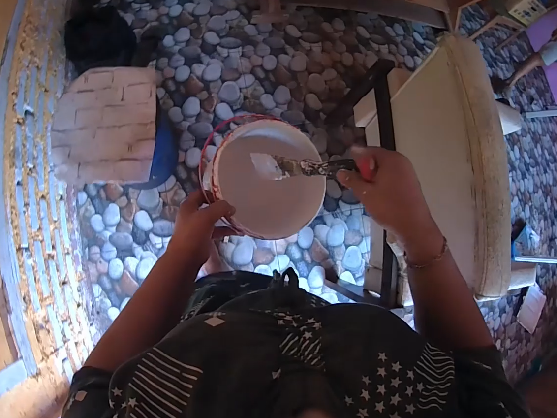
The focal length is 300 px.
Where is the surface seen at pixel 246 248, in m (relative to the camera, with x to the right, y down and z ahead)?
(-0.122, 0.154, 1.171)

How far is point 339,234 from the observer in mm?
1243

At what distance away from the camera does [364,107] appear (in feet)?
3.129

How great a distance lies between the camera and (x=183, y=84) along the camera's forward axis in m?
1.128

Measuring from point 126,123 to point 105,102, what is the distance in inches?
3.66

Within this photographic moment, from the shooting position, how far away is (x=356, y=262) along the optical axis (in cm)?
124.3

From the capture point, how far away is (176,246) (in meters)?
0.372

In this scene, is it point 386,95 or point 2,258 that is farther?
point 386,95

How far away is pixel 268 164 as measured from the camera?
0.474 m

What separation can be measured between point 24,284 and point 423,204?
91.0 cm

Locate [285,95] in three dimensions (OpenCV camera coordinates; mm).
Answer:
(37, -474, 1217)

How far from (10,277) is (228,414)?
709 mm

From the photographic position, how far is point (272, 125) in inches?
17.80

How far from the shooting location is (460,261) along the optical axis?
48.3 centimetres

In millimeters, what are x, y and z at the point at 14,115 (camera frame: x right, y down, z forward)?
(-784, -290, 622)

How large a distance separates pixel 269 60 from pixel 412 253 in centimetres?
116.2

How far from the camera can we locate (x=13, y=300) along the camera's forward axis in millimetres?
502

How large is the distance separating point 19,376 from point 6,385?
2.44 inches

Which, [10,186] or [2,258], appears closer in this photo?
[2,258]

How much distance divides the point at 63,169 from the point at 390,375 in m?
0.779

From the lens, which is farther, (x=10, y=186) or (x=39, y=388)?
(x=10, y=186)
